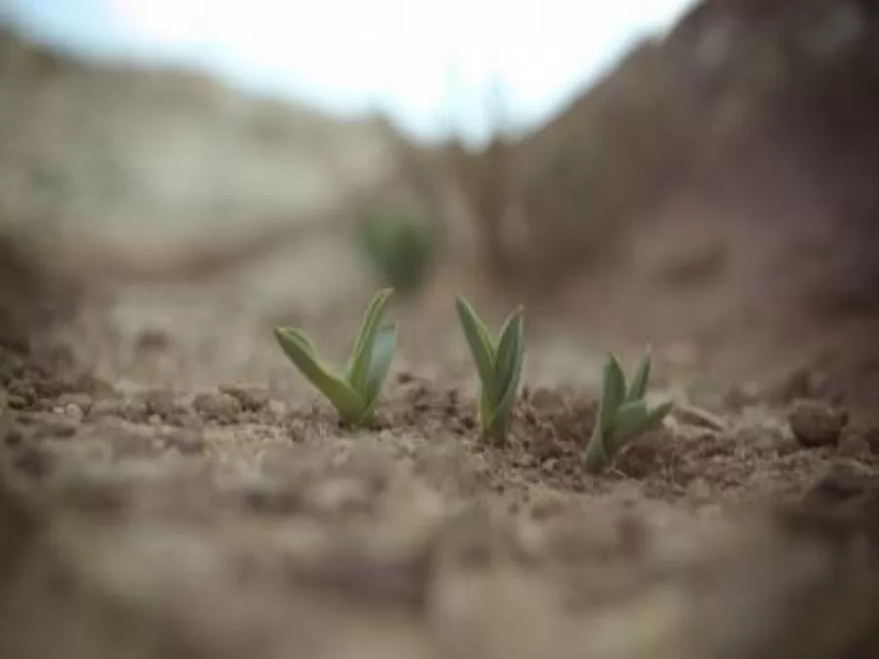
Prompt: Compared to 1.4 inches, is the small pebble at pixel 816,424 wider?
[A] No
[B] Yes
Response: [A] No

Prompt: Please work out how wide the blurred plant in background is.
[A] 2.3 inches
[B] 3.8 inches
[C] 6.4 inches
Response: [A] 2.3 inches

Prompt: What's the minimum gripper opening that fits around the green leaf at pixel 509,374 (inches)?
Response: 0.3 inches

